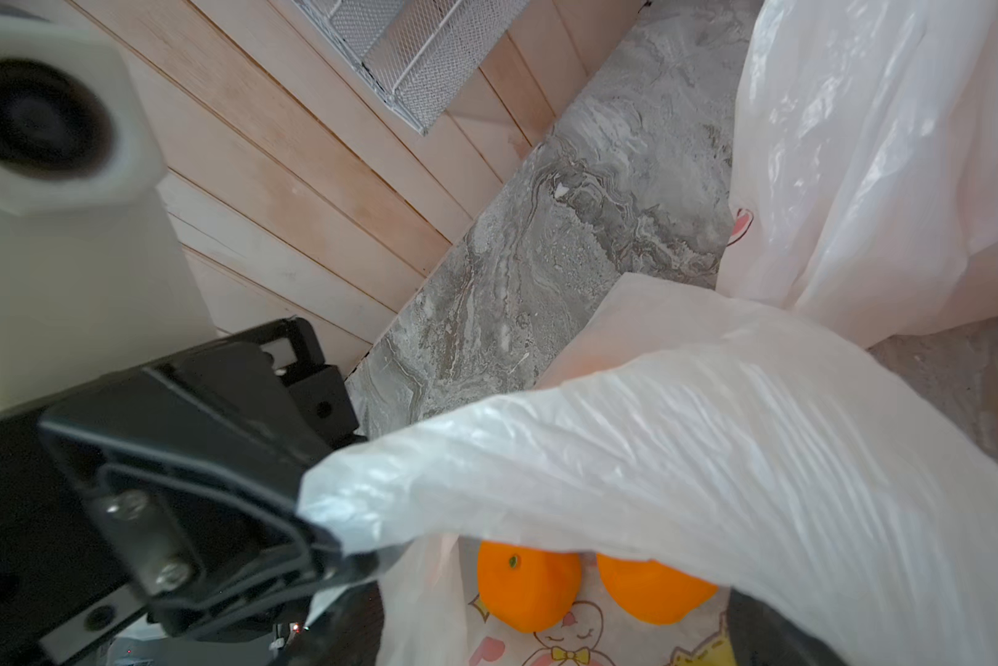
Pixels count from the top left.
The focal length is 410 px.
- Up/down (gripper camera) from the gripper axis to the plastic bag seen at (x=953, y=137): up
- distance camera to the plastic bag seen at (x=953, y=137): 0.145 metres
- the plastic bag seen at (x=953, y=137) left or right of hand: right
